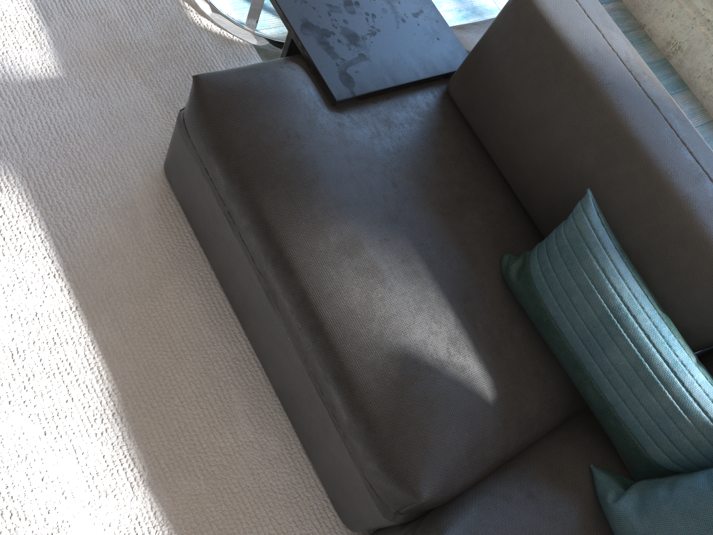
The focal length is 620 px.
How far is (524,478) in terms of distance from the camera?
114 centimetres

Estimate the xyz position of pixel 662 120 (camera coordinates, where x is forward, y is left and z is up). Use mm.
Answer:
(1179, -584, 281)

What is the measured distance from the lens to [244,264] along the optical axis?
130 cm

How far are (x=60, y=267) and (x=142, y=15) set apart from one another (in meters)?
0.80

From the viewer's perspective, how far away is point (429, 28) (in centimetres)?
152

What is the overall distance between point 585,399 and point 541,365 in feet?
0.33

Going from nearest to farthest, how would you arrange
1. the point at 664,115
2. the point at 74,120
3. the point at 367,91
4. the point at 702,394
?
the point at 702,394 → the point at 664,115 → the point at 367,91 → the point at 74,120

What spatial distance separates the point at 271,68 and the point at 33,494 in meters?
0.97

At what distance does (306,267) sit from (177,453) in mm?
487

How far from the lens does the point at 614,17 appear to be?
254 centimetres

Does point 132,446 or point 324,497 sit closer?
point 132,446

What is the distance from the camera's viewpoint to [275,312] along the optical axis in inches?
49.4

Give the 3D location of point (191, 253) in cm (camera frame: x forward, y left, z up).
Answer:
(148, 40, 3)

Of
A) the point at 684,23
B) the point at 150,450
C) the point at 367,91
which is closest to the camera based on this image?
the point at 150,450

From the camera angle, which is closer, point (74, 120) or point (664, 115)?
point (664, 115)

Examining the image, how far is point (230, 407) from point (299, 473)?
0.68 ft

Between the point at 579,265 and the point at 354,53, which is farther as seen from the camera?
the point at 354,53

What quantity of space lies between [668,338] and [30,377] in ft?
4.02

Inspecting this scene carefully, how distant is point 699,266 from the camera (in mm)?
1109

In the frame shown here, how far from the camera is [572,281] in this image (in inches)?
44.7

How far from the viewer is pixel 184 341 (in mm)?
1387

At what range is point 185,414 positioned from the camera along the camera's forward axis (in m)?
1.32

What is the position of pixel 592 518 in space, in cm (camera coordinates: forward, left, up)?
(111, -42, -45)
